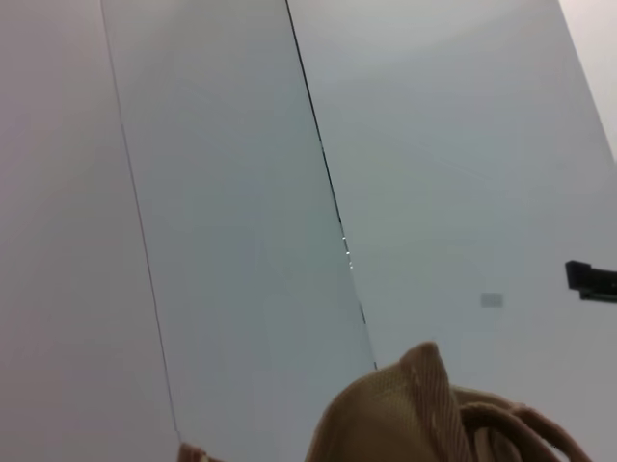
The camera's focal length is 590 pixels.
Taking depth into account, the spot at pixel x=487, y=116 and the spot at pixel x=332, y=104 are 266 millimetres apart.
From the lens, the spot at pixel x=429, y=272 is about 899 millimetres away.
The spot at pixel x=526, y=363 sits 819 millimetres from the camera.
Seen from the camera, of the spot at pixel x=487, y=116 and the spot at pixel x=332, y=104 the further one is the spot at pixel x=332, y=104.
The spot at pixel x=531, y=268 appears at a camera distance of 820 millimetres.
